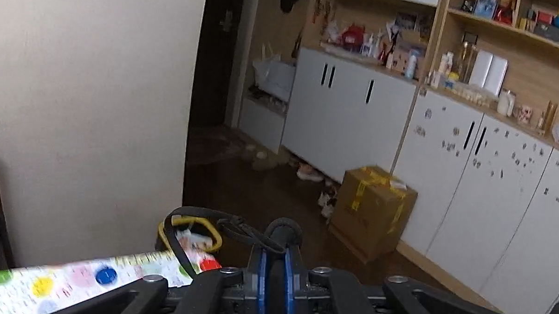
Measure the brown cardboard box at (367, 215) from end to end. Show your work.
Real size ≈ 50.8 cm
Edges: (353, 253), (386, 171)
Apparent size = √((386 − 353)² + (253 − 171)²) = 88 px
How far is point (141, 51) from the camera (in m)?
1.070
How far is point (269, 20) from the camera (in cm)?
292.3
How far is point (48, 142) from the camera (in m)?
0.994
